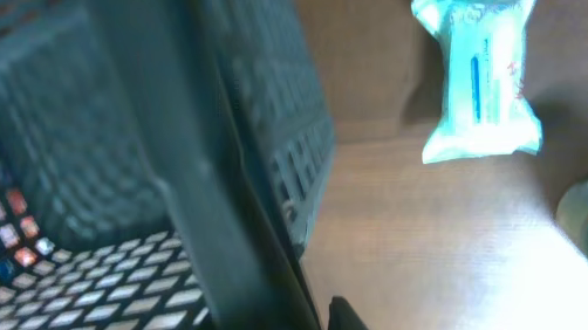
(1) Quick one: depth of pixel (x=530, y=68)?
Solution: 0.289 meters.
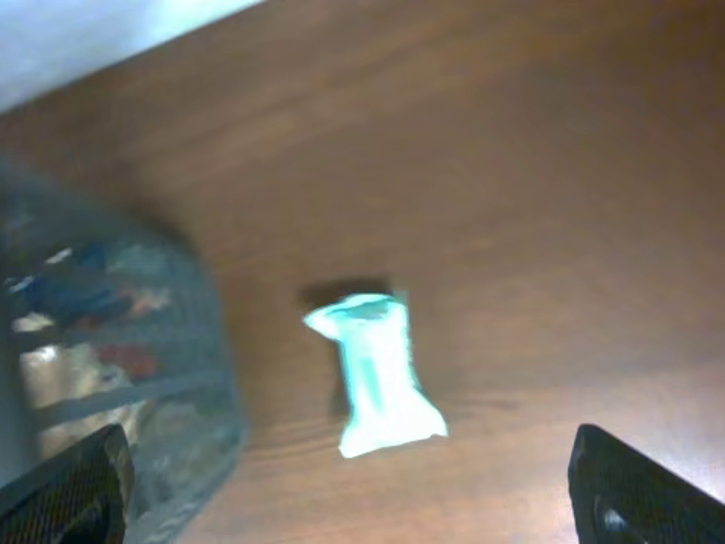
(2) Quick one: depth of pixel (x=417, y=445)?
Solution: 0.412 meters.
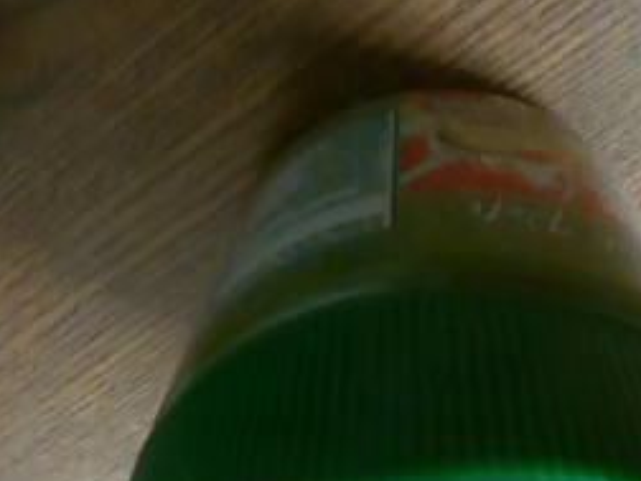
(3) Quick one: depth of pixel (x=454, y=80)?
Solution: 0.125 meters.
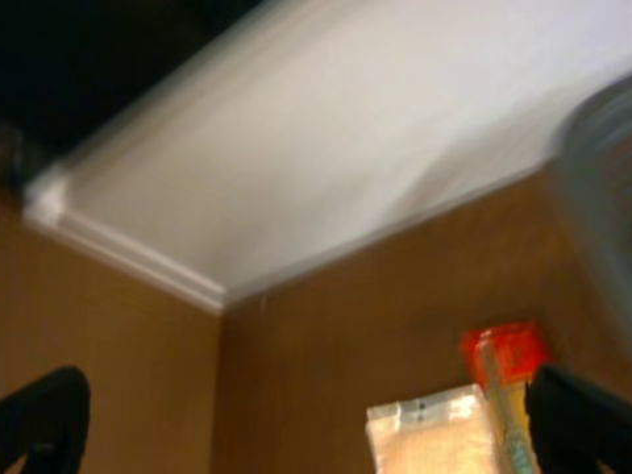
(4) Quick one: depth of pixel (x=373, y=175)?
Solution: 0.618 meters.
